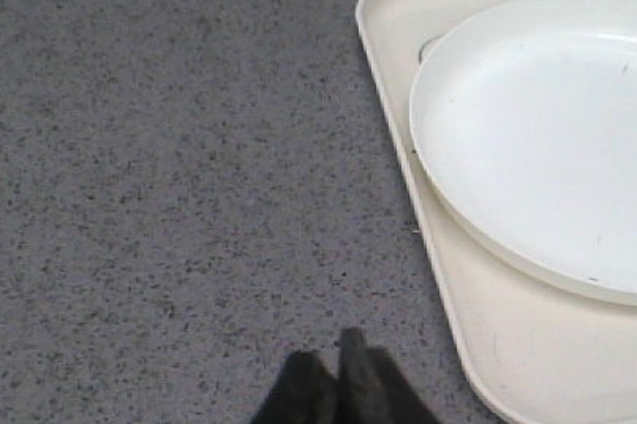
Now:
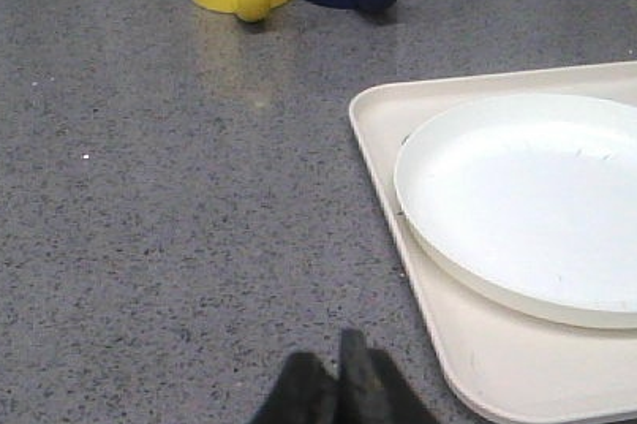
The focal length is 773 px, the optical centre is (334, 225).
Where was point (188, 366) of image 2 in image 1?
[172, 349]
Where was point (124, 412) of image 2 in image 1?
[100, 407]
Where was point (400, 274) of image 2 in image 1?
[413, 230]
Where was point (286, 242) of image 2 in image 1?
[283, 187]
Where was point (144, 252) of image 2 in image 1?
[120, 200]
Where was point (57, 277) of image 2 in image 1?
[21, 233]
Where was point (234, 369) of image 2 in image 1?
[225, 353]
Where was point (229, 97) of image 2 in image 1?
out of view
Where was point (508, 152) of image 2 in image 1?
[541, 67]
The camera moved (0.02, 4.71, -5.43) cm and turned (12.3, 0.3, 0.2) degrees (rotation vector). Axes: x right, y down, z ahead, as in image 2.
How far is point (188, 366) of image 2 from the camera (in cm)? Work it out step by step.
Same point in image 1: (172, 349)
Lens distortion: small
Without the rotation = (172, 349) rotated by (-12.3, -0.3, -0.2) degrees = (159, 529)
Shift in y = 529 - 366 = 163 px
Pixels from centre = 529 - 225 = 304 px
Depth = (focal length · move down - pixels from centre · move ahead) / shift = (773 · 4.71 - 304 · (-5.43)) / 163 = (3640.83 - (-1650.72)) / 163 = 5291.55 / 163 = 32.5 cm
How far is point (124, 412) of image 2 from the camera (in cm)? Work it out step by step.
Same point in image 1: (100, 407)
Lens distortion: small
Without the rotation = (100, 407) rotated by (-12.3, -0.3, -0.2) degrees = (78, 596)
Shift in y = 596 - 412 = 184 px
Pixels from centre = 596 - 225 = 371 px
Depth = (focal length · move down - pixels from centre · move ahead) / shift = (773 · 4.71 - 371 · (-5.43)) / 184 = (3640.83 - (-2014.53)) / 184 = 5655.36 / 184 = 30.7 cm
